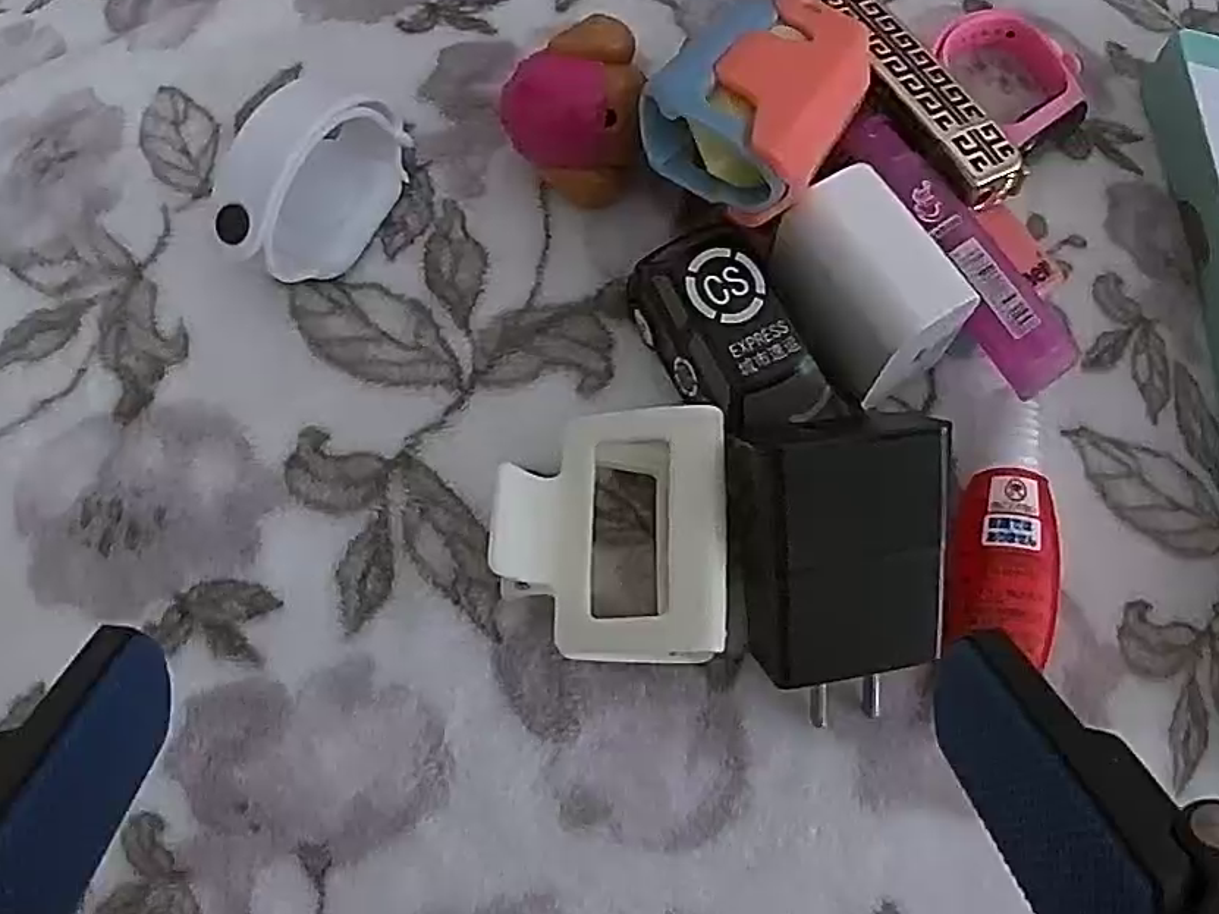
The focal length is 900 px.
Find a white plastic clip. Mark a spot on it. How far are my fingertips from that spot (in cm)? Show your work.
Where the fingertips would meet: pixel (545, 610), depth ≈ 13.1 cm
White plastic clip: pixel (539, 543), depth ≈ 18.7 cm
Forward = object depth - fingertip depth = 18.7 - 13.1 = 5.6 cm
Right of the fingertips ≈ -0.2 cm
Down from the fingertips ≈ 0.1 cm
Distance = √(forward² + right² + down²) = √(5.6² + (-0.2)² + 0.1²) = 5.6 cm
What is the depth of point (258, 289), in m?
0.241
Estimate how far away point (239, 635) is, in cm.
20.3
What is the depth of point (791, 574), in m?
0.175
